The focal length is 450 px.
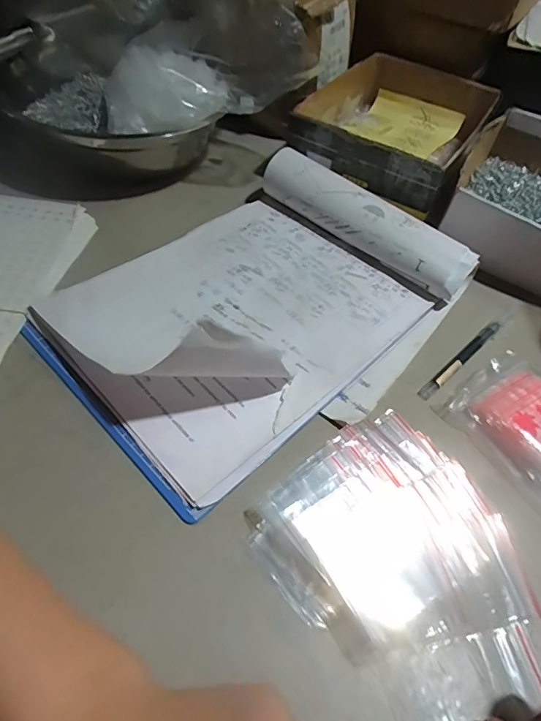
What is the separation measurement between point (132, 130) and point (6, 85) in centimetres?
30.6

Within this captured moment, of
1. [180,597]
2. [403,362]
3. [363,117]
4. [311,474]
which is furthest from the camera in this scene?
[363,117]

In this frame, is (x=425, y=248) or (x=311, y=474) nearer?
(x=311, y=474)

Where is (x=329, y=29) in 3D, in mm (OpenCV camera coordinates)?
(67, -378, 512)

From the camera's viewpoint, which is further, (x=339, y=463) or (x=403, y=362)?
(x=403, y=362)

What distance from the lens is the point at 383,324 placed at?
38.1 centimetres

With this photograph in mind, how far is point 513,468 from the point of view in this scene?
0.316 metres

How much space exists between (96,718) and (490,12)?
0.757m

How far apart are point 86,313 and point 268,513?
21.2cm

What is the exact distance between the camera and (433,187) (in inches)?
17.48

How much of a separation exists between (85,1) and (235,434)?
0.727 m

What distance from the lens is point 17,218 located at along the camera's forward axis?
443mm

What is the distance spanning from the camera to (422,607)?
255mm

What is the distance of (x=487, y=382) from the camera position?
34.9 centimetres

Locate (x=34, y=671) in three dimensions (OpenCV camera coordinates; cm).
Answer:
(-9.7, 12.8, 18.5)

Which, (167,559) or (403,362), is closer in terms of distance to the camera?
(167,559)

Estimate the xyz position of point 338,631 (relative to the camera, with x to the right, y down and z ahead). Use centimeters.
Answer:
(3.7, 14.8, 24.5)

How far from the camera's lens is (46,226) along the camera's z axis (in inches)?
17.36

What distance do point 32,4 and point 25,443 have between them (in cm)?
67.3

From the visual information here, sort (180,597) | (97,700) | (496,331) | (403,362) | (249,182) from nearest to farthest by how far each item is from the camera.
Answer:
(97,700) → (180,597) → (403,362) → (496,331) → (249,182)

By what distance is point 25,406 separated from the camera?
317mm

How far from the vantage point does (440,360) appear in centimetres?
37.1

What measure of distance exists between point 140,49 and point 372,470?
516mm
